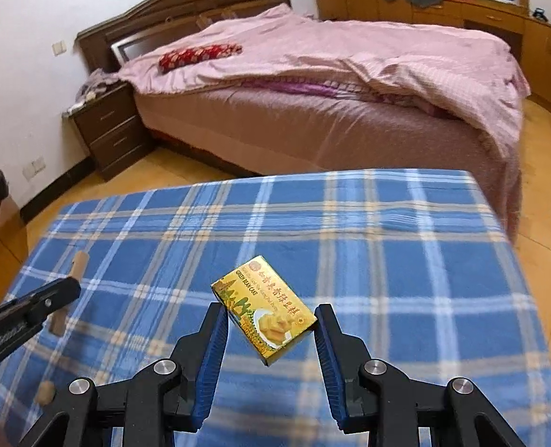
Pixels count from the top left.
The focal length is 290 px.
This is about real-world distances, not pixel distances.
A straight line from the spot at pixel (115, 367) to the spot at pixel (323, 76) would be 834 mm long.
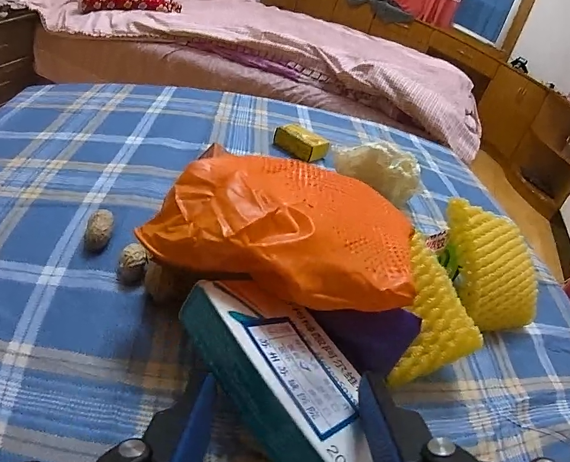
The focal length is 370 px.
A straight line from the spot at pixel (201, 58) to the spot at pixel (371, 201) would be 993 mm long.
